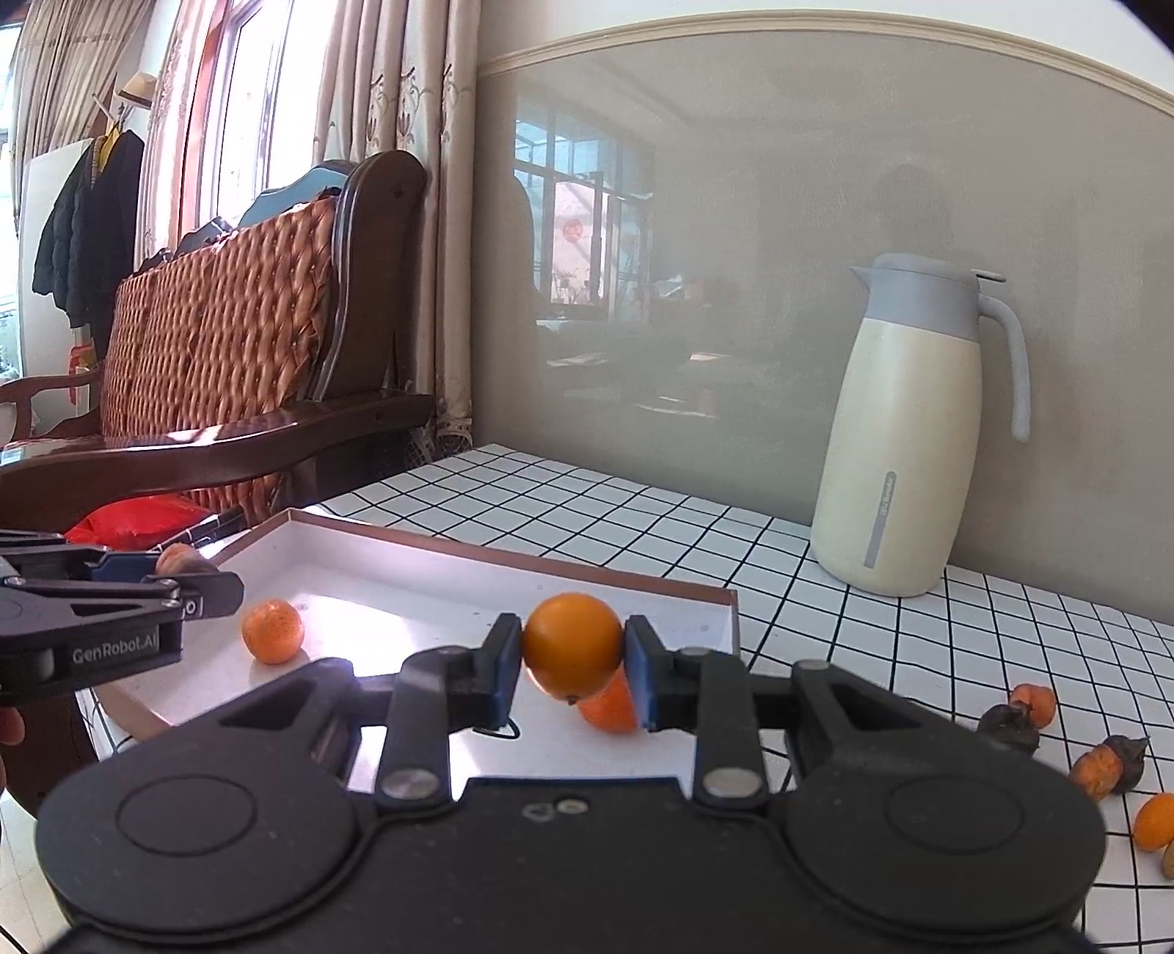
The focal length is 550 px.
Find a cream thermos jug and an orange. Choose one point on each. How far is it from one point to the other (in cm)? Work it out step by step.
Cream thermos jug: at (899, 465), depth ~ 36.3 cm
Orange: at (572, 637), depth ~ 13.3 cm
Difference in the image plane ~ 25.4 cm
Depth difference = 36.3 - 13.3 = 23.0 cm
Distance = sqrt(difference in the image plane**2 + depth difference**2) = sqrt(25.4**2 + 23.0**2) = 34.3 cm
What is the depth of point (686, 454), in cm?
61.6
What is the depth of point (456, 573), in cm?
36.2
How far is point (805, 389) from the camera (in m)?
0.52
